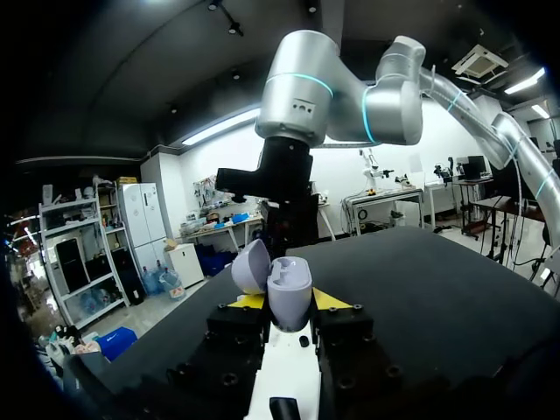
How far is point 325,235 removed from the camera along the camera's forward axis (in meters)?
3.004

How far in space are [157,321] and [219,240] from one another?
76.60 inches

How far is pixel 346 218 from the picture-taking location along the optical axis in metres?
2.902

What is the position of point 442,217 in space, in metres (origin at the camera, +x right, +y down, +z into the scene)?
(2.893, -0.055, 2.721)

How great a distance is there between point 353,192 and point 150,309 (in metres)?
3.525

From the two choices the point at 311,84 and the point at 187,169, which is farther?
the point at 187,169

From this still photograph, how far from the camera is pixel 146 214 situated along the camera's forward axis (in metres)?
2.535

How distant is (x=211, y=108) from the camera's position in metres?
2.700

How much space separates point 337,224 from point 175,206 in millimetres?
3103

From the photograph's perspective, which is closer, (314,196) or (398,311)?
(398,311)

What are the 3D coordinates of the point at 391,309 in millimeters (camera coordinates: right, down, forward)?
(144, 131, 220)

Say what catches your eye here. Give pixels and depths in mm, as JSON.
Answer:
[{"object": "case", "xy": [289, 293], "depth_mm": 90}, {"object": "lid", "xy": [251, 265], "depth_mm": 94}]

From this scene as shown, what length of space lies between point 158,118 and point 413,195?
4646 mm

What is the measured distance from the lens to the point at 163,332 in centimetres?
24.2

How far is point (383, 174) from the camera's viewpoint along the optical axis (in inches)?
93.25

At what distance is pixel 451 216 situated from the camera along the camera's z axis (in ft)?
8.640

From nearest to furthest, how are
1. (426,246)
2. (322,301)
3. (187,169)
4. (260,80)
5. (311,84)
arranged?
(322,301) → (311,84) → (426,246) → (260,80) → (187,169)

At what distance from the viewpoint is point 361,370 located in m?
0.047
